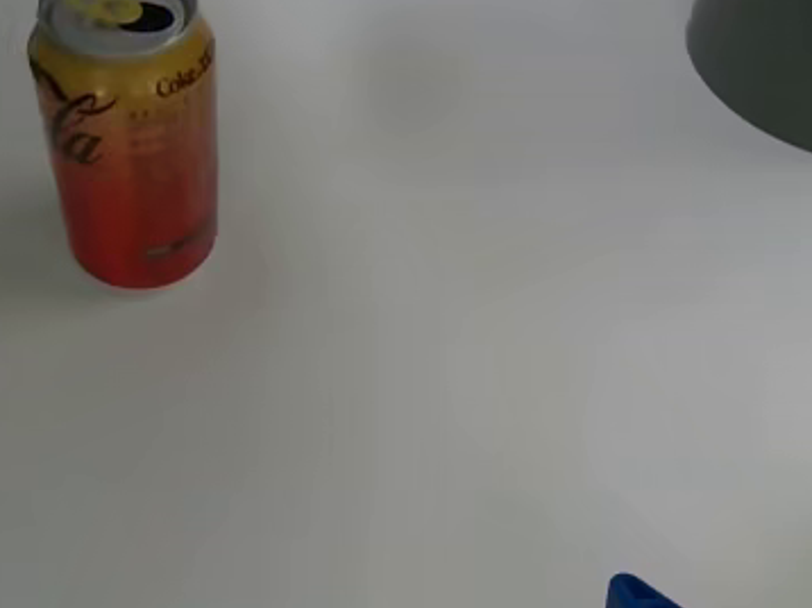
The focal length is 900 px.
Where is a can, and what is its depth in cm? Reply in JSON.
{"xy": [125, 130], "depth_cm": 30.6}
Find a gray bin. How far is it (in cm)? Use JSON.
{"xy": [781, 3], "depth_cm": 43.1}
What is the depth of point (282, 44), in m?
0.489
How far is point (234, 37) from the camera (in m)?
0.487
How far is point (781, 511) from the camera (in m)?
0.349
